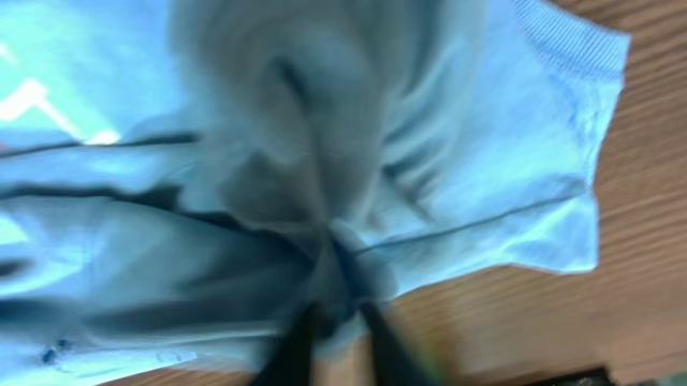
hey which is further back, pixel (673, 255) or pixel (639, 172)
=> Pixel (673, 255)
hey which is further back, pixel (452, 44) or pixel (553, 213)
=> Pixel (553, 213)
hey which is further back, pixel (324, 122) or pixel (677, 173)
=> Pixel (677, 173)
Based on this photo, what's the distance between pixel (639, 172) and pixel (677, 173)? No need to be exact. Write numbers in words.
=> Two centimetres
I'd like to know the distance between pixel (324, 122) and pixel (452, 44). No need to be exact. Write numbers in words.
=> Five centimetres
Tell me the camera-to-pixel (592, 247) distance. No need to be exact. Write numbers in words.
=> Seventeen centimetres
